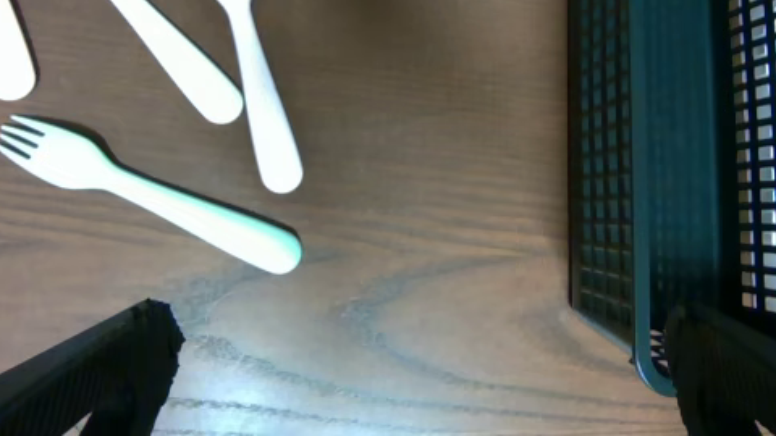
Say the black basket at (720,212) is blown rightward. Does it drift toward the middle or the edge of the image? the edge
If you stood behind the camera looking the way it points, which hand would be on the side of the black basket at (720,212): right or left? right
